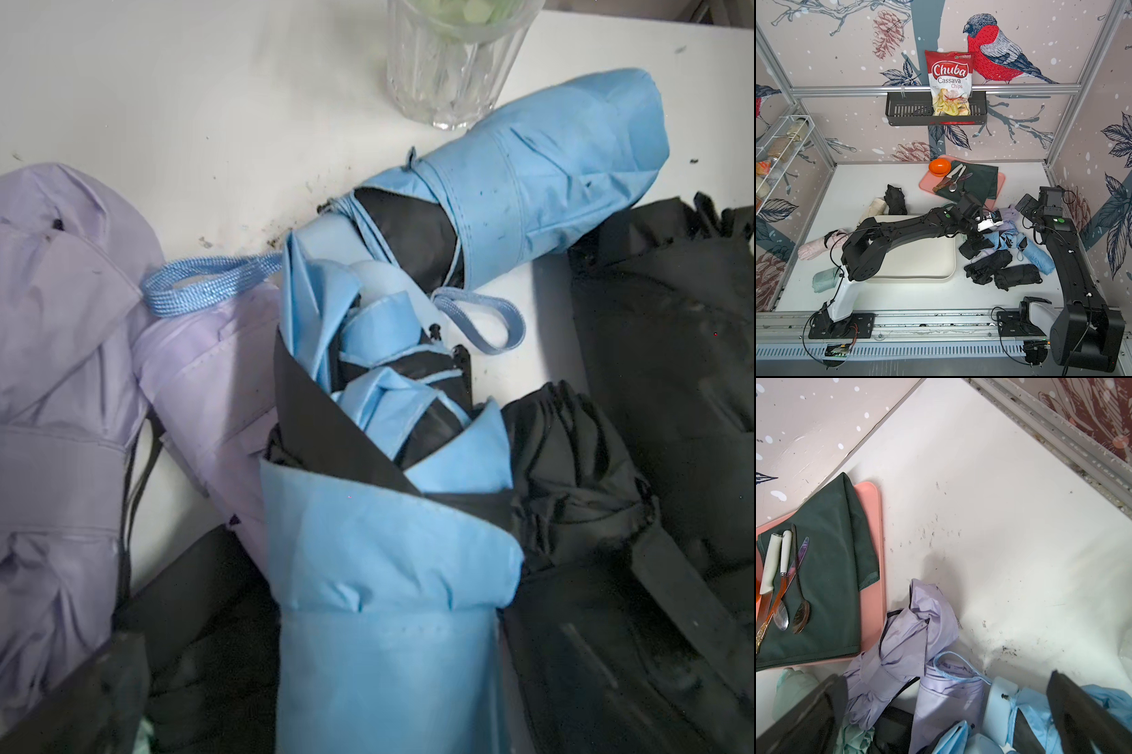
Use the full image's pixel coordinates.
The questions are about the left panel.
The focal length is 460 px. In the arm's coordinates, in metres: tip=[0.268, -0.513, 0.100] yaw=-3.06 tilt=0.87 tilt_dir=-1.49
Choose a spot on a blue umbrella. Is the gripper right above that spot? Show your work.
Blue umbrella: at (382, 592)
Going straight down, the gripper lands at: (348, 649)
Gap right in the picture ≈ 0.007 m
Gap up in the picture ≈ 0.010 m
Picture right, in the arm's axes = (cos(yaw), sin(yaw)) = (cos(-3.06), sin(-3.06)) = (-0.997, -0.082)
Picture up, in the arm's axes = (-sin(yaw), cos(yaw)) = (0.082, -0.997)
Move = gap right × picture right + gap up × picture up = 0.007 × (-0.997, -0.082) + 0.010 × (0.082, -0.997) = (-0.006, -0.011) m
Goal = tip + move = (0.268, -0.513) + (-0.006, -0.011) = (0.262, -0.524) m
Distance to move = √((-0.006)² + (-0.011)²) = 0.013 m
Lined up (within 0.02 m)? 0.013 < 0.02, so yes
